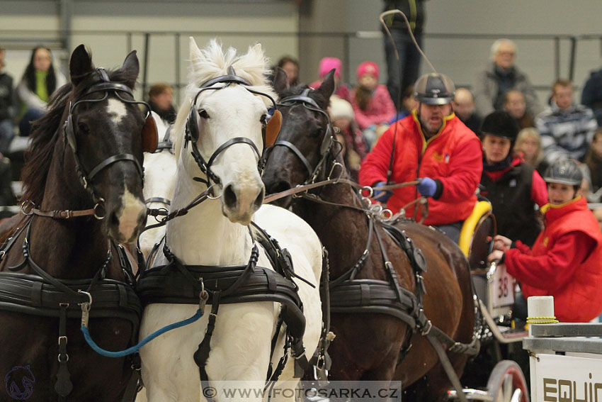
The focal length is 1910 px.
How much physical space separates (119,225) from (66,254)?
0.68 meters

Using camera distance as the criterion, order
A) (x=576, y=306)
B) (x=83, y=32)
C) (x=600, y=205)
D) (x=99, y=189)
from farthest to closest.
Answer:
(x=83, y=32) → (x=600, y=205) → (x=576, y=306) → (x=99, y=189)

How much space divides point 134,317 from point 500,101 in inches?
555

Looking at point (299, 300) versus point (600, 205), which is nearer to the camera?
point (299, 300)

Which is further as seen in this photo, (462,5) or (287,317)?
(462,5)

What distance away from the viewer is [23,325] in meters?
7.30

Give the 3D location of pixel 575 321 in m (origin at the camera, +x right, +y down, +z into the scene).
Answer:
(1.84, 0.81, 12.77)

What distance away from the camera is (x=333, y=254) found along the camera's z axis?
10.1 metres

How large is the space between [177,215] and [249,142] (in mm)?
583

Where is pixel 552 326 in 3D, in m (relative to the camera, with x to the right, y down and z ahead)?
(1.10, 0.55, 8.39)

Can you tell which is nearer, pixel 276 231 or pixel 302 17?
pixel 276 231

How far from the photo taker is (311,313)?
8.80 metres

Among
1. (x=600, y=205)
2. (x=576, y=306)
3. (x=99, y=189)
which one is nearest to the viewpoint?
(x=99, y=189)

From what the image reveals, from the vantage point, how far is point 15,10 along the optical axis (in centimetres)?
2461

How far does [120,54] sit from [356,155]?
736 cm

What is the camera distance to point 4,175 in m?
16.3

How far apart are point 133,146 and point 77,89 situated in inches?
16.3

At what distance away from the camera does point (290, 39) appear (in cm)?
2558

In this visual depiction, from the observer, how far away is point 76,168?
719 centimetres

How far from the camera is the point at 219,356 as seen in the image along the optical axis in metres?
7.28

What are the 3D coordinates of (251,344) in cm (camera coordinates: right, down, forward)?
(-19, 55, 732)

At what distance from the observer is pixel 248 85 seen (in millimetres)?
7598

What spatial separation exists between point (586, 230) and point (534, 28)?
13.8 m
